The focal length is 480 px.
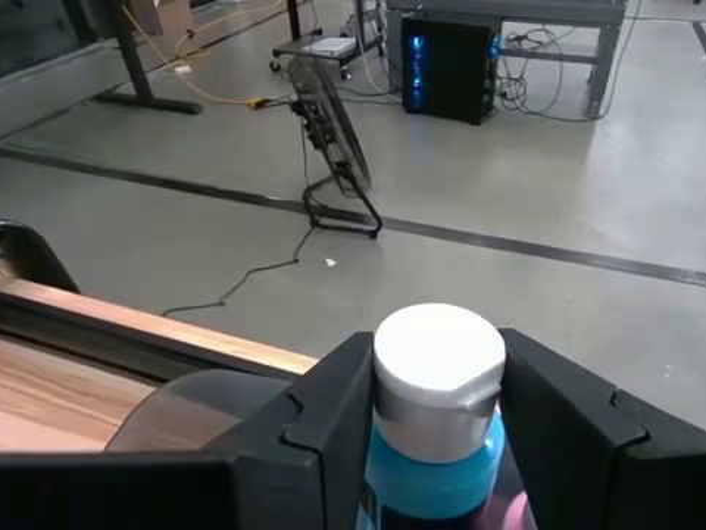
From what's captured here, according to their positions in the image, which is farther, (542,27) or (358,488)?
(542,27)

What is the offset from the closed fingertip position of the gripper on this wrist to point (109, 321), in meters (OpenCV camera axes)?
(-0.163, 0.015, 0.186)

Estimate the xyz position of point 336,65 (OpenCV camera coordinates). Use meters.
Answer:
(-0.099, -1.249, 3.001)

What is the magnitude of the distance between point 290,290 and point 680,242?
1390mm

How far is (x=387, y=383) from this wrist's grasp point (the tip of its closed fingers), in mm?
22

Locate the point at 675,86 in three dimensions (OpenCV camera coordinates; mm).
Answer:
(1954, -1084, 2693)

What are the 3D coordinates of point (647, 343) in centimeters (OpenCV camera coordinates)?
(83.9, 22.4, 127.7)

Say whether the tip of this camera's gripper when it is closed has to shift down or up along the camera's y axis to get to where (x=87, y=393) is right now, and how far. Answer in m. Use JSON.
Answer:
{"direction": "down", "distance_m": 0.051}

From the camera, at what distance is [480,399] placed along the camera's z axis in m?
0.089

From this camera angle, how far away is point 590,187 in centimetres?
191.7

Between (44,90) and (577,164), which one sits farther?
(44,90)

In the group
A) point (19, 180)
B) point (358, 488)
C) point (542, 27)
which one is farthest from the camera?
point (542, 27)

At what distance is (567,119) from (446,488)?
2.709 meters

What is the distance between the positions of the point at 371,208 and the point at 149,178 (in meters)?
1.140

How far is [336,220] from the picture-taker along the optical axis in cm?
182.5

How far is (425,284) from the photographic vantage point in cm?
153.3

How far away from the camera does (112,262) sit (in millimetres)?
1746

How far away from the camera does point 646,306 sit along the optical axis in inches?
54.53

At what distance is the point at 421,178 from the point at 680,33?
2.973 m

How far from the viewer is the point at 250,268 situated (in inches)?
65.62

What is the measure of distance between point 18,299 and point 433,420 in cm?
31.9

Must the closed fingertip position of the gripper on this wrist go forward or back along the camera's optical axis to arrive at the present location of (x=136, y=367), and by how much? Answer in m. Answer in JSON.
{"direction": "forward", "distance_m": 0.167}

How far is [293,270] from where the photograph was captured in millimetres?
1643

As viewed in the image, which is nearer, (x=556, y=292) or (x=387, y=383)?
(x=387, y=383)

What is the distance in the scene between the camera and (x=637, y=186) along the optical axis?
1906 mm

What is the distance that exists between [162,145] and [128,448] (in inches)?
100.72

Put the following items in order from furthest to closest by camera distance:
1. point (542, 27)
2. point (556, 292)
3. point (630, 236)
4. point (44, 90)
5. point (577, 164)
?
point (44, 90), point (542, 27), point (577, 164), point (630, 236), point (556, 292)
